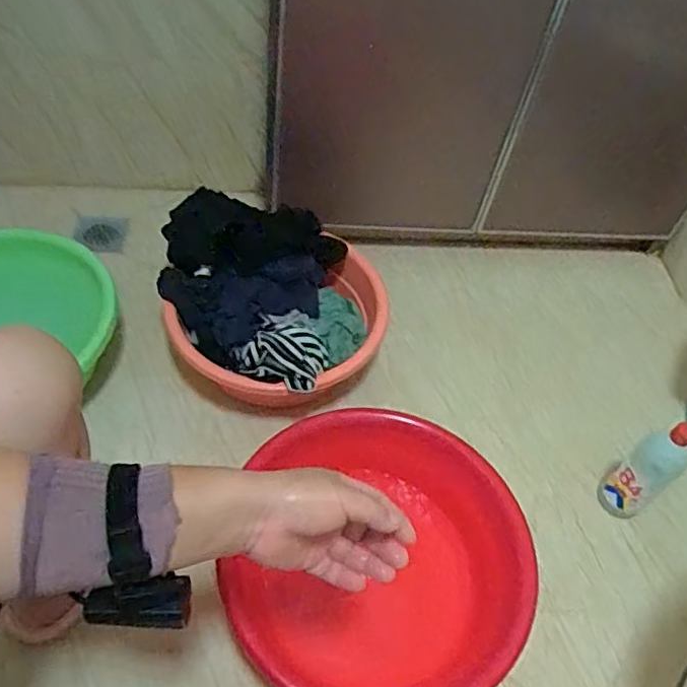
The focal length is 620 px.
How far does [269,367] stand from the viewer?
2.788 ft

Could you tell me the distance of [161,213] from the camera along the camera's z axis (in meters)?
1.33

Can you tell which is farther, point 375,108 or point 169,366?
point 375,108

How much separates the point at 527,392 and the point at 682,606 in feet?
1.17

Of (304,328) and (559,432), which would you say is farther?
(559,432)

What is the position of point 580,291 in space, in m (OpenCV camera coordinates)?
(0.431, -0.094, 1.162)

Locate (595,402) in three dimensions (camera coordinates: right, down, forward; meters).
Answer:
(0.401, 0.094, 1.019)

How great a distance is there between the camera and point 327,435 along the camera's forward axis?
84.3 centimetres

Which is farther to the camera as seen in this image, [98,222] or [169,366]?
[98,222]

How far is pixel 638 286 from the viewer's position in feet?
3.82

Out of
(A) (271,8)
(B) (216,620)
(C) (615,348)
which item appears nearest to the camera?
(B) (216,620)

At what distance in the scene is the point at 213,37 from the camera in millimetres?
1146

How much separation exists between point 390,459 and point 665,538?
406mm

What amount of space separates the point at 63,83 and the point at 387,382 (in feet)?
2.72

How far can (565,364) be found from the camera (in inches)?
41.89

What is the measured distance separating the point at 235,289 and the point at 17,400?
1.758ft

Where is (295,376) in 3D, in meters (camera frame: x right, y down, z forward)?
(-0.065, 0.046, 0.846)

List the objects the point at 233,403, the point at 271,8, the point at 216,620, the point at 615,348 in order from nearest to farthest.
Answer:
the point at 216,620 → the point at 271,8 → the point at 233,403 → the point at 615,348

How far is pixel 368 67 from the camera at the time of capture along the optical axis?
3.603ft

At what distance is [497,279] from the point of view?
1175mm

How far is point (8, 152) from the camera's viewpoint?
4.065 ft

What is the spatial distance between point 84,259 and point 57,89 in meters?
0.41

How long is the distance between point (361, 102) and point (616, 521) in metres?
0.81
